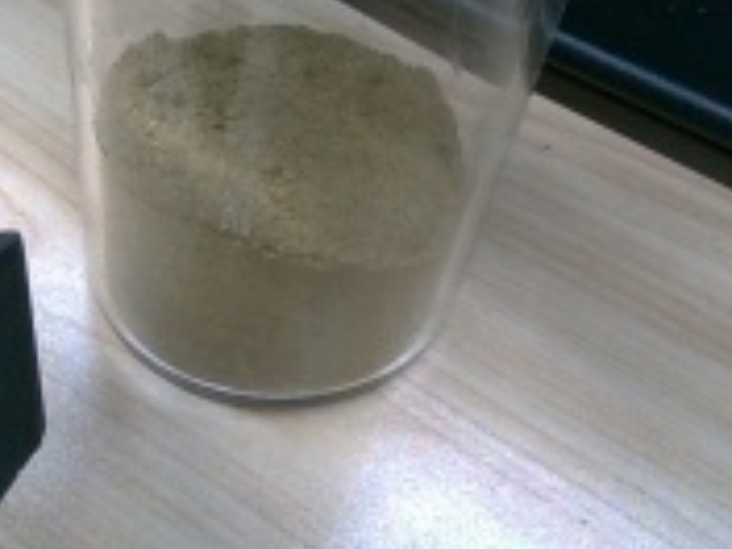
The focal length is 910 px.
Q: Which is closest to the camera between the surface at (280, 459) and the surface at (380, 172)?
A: surface at (380, 172)
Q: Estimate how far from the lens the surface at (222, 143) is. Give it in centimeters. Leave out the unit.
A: 6.1
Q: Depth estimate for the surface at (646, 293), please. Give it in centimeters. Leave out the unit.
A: 10.3
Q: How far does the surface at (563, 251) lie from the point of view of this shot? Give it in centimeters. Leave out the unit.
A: 10.5
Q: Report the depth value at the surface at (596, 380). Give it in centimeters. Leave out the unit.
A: 9.4
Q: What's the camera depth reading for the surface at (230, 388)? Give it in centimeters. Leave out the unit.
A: 8.4
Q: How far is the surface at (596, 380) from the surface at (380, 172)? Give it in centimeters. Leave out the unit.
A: 4.3
